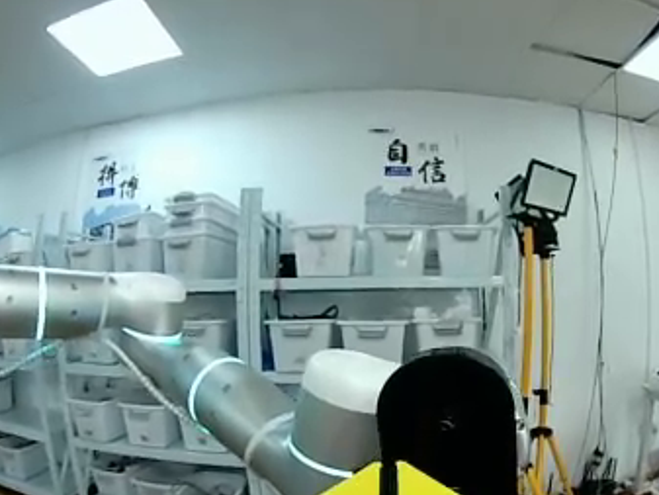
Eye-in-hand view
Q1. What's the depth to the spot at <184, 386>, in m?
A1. 0.466 m

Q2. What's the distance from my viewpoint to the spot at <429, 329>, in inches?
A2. 66.2 in

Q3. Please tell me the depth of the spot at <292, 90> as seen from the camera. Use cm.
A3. 256.7 cm

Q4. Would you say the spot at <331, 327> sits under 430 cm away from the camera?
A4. yes

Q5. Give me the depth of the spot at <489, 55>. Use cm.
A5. 204.0 cm

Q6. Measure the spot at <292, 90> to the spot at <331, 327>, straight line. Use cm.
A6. 161.8 cm

